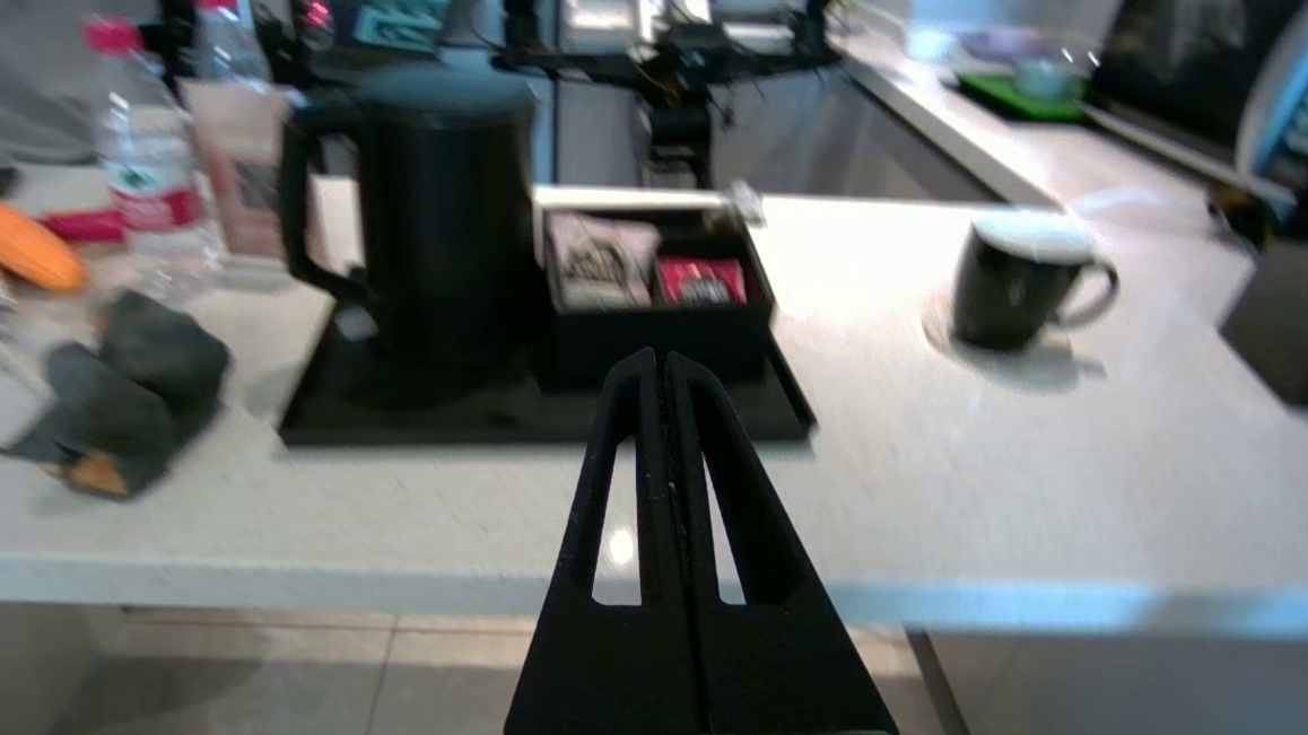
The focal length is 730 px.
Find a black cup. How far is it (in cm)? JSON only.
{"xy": [1030, 252], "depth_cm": 56.1}
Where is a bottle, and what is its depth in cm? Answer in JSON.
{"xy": [141, 131], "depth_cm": 54.7}
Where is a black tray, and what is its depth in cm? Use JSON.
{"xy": [367, 402], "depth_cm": 51.4}
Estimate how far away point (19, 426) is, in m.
0.476
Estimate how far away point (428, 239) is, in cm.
50.6
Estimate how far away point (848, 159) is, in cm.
162.1
